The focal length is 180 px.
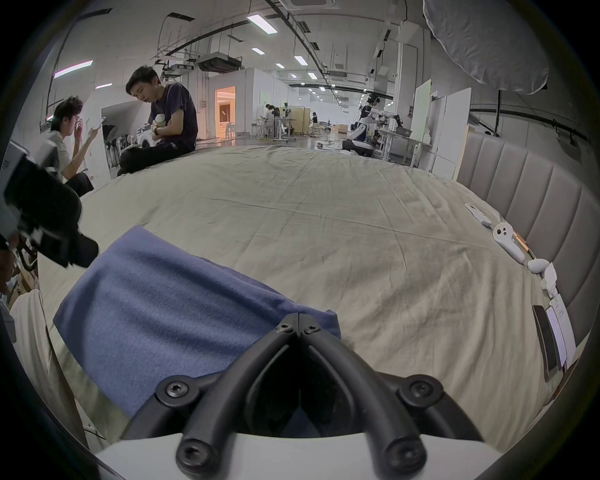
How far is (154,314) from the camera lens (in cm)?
11.6

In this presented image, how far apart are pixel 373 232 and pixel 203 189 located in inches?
14.04

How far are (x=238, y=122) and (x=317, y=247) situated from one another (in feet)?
24.604

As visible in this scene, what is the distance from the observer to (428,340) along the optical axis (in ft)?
0.394

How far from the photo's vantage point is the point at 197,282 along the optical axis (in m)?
0.148

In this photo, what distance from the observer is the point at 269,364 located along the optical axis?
61 mm

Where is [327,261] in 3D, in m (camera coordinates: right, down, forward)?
(0.031, 0.024, 0.199)

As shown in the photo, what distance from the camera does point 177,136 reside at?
2.546 ft

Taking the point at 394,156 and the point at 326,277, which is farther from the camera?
the point at 394,156

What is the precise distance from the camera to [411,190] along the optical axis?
0.453 metres

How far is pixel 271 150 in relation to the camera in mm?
762

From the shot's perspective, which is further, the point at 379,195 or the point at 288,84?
the point at 288,84

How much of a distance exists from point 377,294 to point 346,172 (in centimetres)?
45.0

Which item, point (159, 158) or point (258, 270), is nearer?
point (258, 270)

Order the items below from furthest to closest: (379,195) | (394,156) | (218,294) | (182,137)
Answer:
1. (394,156)
2. (182,137)
3. (379,195)
4. (218,294)

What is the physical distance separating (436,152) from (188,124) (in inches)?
143.88

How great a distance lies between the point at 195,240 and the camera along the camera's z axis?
0.211 m

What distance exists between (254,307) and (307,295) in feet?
0.170

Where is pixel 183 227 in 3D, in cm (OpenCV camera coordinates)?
(-17.6, -1.9, 23.0)

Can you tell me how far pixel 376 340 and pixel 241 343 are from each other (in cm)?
10.9

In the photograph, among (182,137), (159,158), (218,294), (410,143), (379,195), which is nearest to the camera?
(218,294)

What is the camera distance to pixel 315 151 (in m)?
0.816

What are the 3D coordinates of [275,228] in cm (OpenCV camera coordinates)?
(-3.4, -1.6, 24.3)
